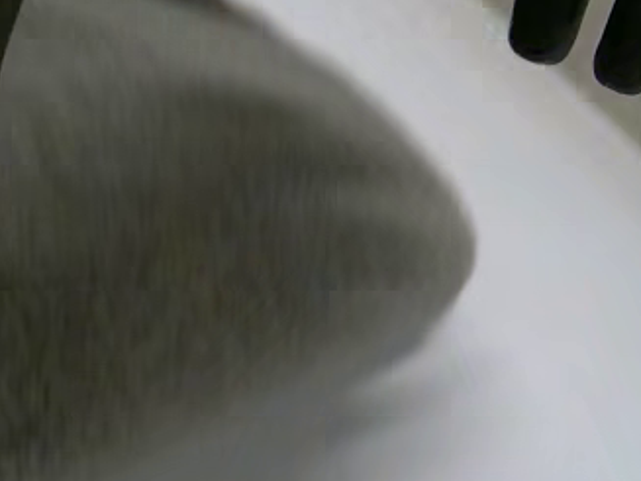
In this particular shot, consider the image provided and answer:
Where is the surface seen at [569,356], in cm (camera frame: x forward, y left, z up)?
(35.2, -11.4, -5.3)

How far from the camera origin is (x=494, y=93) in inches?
23.46

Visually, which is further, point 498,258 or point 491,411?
point 498,258

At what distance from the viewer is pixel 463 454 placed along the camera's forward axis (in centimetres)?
26.5

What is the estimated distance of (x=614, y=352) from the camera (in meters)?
0.380

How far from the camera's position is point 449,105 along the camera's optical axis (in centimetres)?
52.5

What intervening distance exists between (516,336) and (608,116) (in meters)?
0.447

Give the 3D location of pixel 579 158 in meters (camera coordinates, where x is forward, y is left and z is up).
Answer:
(0.585, -0.196, 0.062)

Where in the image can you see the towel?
(191, 240)

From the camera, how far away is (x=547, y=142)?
575 millimetres

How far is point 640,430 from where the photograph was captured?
33.7cm

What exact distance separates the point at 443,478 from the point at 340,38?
0.343 metres

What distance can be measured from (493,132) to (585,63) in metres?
0.264

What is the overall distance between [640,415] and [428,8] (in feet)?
1.419

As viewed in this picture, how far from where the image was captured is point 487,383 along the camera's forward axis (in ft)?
0.993

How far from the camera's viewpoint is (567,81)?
735 millimetres
